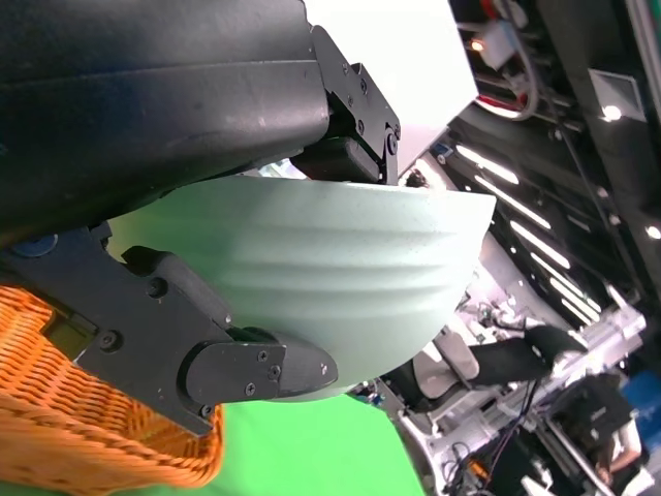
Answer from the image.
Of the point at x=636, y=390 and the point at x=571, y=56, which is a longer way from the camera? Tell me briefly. The point at x=636, y=390, by depth.
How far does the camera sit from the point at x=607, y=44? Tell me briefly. Estimated at 2.66 meters.
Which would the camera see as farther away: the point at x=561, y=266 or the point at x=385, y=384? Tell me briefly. The farther one is the point at x=561, y=266.
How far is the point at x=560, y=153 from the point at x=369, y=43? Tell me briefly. My estimate is 3.29 meters.
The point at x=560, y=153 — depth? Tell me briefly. 4.15 meters from the camera.
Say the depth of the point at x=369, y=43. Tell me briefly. The depth is 1.68 meters.
